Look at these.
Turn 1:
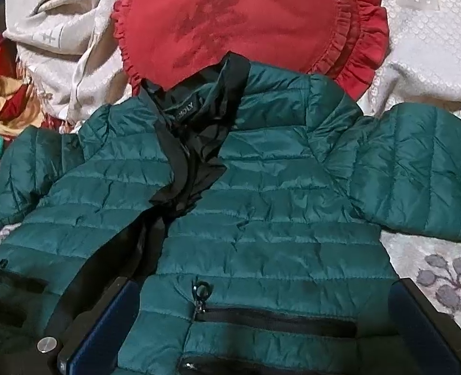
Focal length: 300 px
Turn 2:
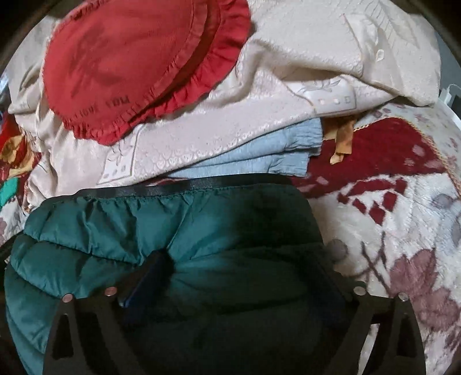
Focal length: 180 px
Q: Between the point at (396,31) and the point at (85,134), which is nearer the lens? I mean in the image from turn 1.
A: the point at (396,31)
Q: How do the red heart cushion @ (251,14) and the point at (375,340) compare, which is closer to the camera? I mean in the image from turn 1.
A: the point at (375,340)
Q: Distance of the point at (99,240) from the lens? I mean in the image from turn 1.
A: 29.2 cm
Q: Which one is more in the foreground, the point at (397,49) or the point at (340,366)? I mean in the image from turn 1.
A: the point at (340,366)
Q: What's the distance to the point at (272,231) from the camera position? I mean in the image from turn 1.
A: 27.2 cm
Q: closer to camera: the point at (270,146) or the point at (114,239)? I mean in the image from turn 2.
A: the point at (114,239)
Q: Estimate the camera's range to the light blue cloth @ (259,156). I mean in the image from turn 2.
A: 20.5 cm
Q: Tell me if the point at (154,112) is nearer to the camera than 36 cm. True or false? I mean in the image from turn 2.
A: true
